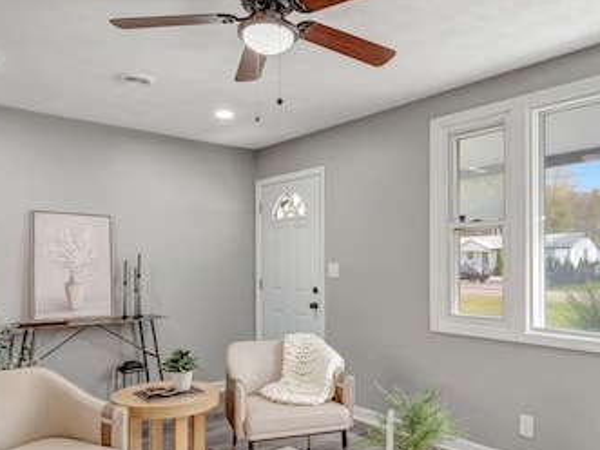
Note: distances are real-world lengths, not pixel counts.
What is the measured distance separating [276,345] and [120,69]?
6.71 feet

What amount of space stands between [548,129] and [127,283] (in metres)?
3.48

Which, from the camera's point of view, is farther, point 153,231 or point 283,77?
point 153,231

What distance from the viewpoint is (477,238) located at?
3517mm

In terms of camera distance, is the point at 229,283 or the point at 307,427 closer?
the point at 307,427

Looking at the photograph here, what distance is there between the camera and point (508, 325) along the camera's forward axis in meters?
3.21

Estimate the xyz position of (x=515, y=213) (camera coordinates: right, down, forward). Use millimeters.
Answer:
(1353, -60, 3216)

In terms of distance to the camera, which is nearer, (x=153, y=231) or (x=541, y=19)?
(x=541, y=19)

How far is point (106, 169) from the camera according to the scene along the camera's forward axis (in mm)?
4425

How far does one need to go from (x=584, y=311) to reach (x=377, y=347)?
5.06 feet

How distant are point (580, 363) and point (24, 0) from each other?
3.42 metres

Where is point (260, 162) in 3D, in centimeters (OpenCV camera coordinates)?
(-42, -63, 535)

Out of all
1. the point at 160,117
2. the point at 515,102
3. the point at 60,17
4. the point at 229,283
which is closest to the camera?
the point at 60,17

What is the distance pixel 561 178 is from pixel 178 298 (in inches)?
131

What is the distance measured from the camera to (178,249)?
15.7 feet

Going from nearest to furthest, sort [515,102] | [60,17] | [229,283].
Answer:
[60,17]
[515,102]
[229,283]

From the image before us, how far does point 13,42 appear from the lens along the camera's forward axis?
9.41 feet

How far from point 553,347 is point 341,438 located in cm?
147

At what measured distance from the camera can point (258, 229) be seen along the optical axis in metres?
5.29

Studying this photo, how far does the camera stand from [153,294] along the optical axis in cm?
460

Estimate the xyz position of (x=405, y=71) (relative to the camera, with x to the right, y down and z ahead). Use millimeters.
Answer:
(657, -942, 3281)

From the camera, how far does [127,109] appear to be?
4.06 meters

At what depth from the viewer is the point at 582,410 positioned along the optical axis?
2788 mm
